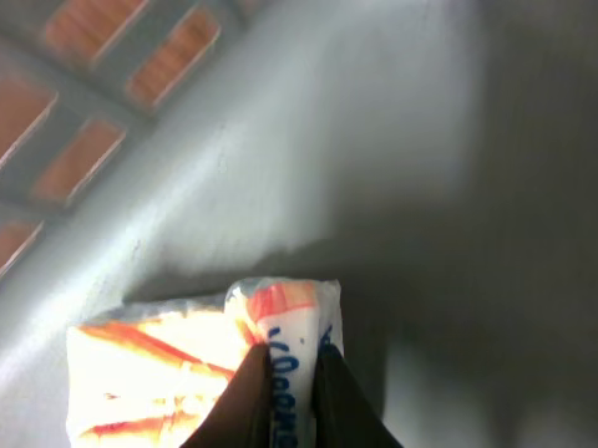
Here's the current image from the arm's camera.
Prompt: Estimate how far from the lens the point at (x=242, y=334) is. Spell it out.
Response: Nine centimetres

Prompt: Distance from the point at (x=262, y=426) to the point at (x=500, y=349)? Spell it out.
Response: Six centimetres

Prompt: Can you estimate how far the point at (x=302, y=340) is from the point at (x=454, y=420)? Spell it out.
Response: Five centimetres

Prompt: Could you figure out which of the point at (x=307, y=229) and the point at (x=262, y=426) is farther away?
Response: The point at (x=307, y=229)

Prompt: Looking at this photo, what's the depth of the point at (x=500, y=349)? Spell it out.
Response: Ten centimetres

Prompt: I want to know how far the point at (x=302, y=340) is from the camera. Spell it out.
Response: Eight centimetres

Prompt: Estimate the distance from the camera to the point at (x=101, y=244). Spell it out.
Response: Twelve centimetres

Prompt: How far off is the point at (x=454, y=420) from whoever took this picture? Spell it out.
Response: Ten centimetres

